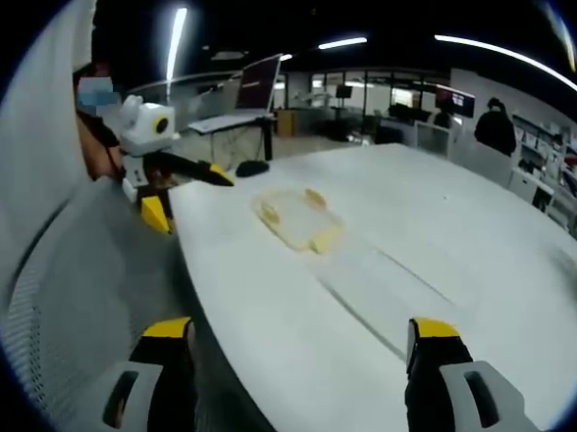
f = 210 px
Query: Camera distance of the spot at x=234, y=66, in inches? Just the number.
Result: 173.3
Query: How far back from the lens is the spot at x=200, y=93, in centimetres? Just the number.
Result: 448.4
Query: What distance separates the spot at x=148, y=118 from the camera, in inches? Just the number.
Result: 8.1
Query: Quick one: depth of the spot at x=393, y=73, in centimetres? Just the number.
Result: 394.4
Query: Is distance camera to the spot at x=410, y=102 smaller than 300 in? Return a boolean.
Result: true
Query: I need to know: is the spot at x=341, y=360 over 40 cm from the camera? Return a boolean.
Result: false
